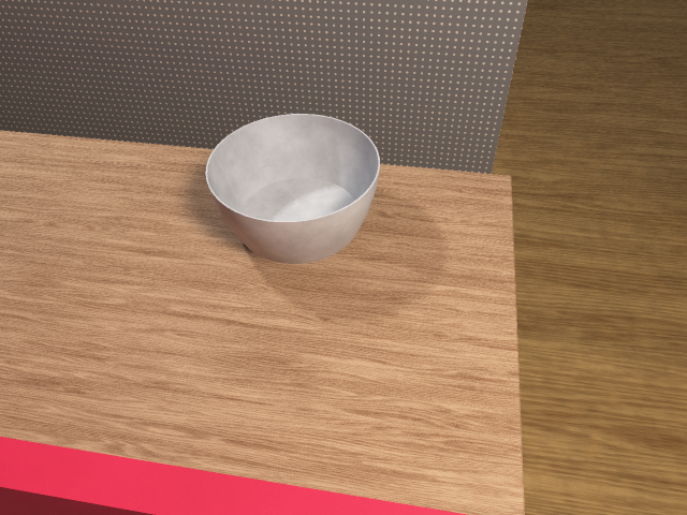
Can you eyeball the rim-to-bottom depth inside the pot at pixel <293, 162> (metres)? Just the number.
0.111
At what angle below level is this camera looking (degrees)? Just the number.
47
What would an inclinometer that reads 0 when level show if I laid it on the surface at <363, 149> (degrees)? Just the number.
82
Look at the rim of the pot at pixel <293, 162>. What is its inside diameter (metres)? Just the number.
0.255
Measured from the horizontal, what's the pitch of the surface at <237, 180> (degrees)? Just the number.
72
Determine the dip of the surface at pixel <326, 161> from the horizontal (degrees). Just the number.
72
